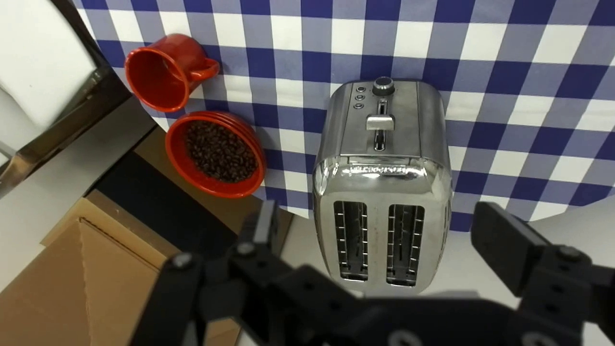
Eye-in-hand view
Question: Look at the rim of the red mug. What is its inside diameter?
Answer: Around 8.0 cm.

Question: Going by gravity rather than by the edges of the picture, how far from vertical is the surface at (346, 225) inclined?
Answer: Around 51 deg.

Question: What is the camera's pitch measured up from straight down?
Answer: Around 41 deg.

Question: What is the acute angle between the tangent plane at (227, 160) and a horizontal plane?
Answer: Around 4 deg.

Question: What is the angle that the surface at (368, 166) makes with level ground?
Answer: Around 44 deg.

